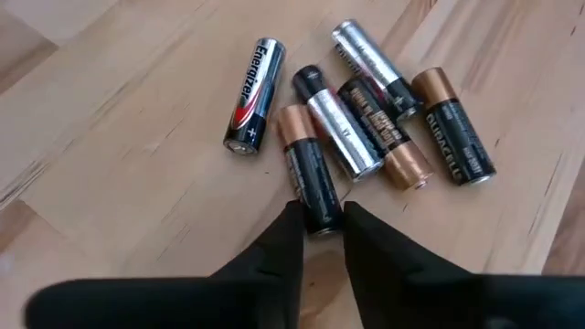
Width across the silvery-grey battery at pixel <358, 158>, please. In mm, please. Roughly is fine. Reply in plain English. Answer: In reality, the silvery-grey battery at pixel <358, 158> is 11 mm wide.
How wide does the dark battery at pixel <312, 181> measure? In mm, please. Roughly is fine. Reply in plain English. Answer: The width of the dark battery at pixel <312, 181> is 13 mm.
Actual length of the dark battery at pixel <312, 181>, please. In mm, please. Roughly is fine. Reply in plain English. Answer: The longest side of the dark battery at pixel <312, 181> is approximately 46 mm.
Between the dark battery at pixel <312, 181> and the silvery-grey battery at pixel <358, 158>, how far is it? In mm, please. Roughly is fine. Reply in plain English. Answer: The distance separating the silvery-grey battery at pixel <358, 158> and the dark battery at pixel <312, 181> is roughly 18 mm.
